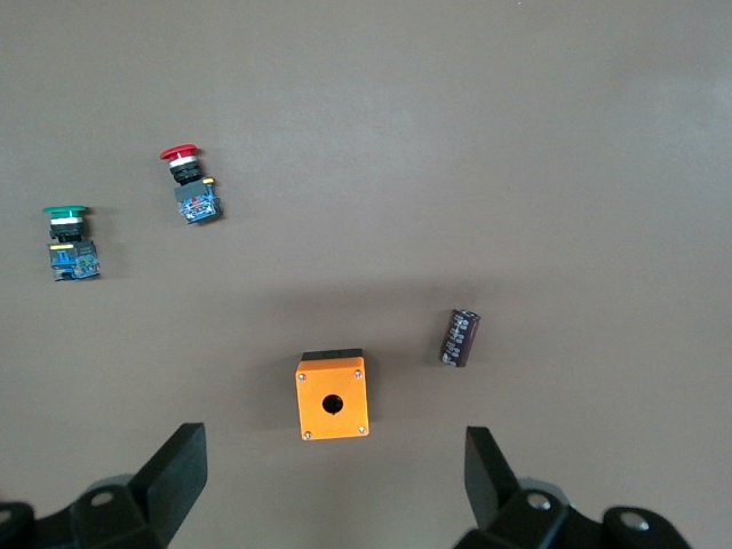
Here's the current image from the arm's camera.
1. how wide is the orange box @ (332, 376), more than 0.03 m?
yes
2. From the camera, how far is the orange box @ (332, 376)? Report lengths in m.
about 0.465 m
